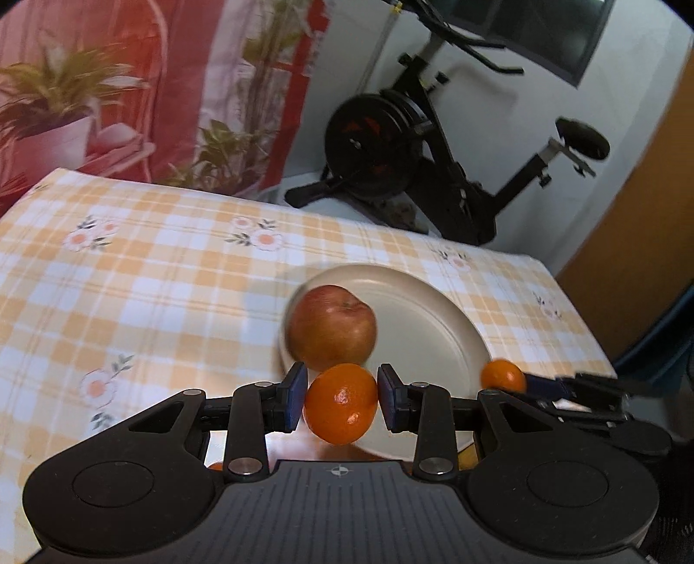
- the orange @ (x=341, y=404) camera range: 138 millimetres
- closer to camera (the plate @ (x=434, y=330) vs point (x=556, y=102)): The plate @ (x=434, y=330)
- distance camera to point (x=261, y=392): 103 millimetres
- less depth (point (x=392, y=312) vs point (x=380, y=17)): Point (x=392, y=312)
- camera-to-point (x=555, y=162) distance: 1037 millimetres
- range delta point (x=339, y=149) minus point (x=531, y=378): 1124 millimetres
